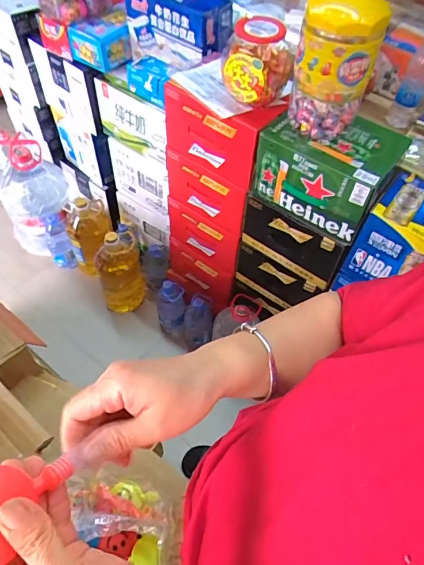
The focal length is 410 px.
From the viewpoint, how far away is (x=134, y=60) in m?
1.301

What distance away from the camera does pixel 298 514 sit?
25.4cm

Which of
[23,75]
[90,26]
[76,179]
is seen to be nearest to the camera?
[90,26]

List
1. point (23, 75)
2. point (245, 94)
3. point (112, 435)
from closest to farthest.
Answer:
1. point (112, 435)
2. point (245, 94)
3. point (23, 75)

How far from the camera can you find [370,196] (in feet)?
2.697

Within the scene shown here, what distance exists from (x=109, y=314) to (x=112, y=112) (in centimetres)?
73.2

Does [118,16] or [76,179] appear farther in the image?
[76,179]

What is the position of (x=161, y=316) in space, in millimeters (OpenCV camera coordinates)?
(-186, 127, 1528)

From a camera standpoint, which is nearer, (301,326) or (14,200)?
(301,326)

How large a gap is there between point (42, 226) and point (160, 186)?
1.906 ft

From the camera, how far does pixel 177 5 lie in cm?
110.2

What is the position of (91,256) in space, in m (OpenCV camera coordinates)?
(-0.475, -0.103, 1.628)

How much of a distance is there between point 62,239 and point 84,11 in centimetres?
78.7

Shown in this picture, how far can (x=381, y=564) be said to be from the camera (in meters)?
0.200

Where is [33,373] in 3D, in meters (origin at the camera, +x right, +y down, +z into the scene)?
(-0.358, 0.182, 0.829)

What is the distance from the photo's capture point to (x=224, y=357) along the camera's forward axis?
0.338 m

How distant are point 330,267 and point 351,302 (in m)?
0.630

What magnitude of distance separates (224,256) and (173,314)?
364 mm

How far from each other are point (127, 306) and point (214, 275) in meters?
0.432

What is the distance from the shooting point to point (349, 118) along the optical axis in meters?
0.868

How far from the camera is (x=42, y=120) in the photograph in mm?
1566

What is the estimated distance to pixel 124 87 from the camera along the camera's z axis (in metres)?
1.250

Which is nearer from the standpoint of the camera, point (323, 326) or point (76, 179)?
point (323, 326)
